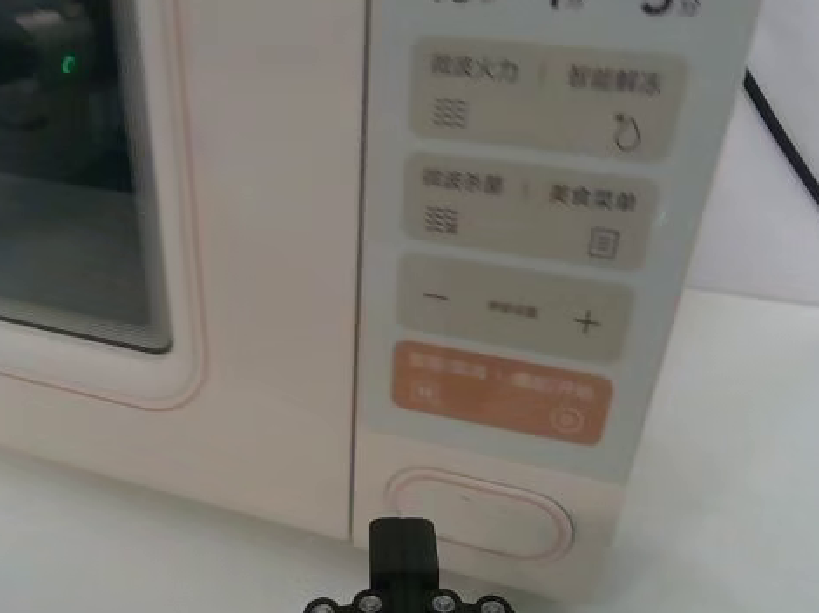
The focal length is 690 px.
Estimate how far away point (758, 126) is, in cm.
41.0
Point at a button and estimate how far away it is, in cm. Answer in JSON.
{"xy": [483, 514], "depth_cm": 21.0}
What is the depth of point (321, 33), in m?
0.16
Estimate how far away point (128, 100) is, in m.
0.19
